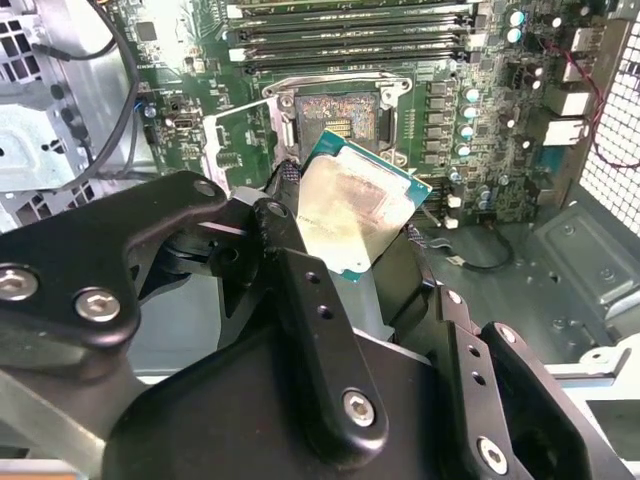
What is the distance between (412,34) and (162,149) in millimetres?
195

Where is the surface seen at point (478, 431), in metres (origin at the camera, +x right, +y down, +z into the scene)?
(0.028, 0.034, 0.070)

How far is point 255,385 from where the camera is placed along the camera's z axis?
0.214 feet

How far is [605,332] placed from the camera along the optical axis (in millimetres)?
209

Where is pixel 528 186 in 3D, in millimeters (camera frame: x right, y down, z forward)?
(163, -40, 306)

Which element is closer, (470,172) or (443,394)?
(443,394)

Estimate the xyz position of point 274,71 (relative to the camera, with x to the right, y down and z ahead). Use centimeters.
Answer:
(-2.9, -11.2, 26.6)

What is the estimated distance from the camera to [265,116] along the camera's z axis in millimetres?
285

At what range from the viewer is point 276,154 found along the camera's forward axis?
0.297 meters

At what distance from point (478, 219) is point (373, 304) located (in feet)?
0.422

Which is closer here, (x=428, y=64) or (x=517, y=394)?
(x=517, y=394)

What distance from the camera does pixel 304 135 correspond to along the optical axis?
11.32 inches

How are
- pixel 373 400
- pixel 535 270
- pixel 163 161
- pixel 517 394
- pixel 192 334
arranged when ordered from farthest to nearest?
pixel 163 161 → pixel 535 270 → pixel 192 334 → pixel 517 394 → pixel 373 400

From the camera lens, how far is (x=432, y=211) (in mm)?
323

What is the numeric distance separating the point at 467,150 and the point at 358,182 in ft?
0.602

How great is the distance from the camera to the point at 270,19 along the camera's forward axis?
0.245 metres

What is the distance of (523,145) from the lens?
282 mm

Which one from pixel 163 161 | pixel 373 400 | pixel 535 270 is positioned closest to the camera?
pixel 373 400

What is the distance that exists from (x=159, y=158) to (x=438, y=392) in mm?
283

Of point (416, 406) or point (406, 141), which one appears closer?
point (416, 406)

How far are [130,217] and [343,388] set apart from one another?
5.4cm

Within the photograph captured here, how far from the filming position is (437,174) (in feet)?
1.011

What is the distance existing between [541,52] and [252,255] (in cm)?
24.8
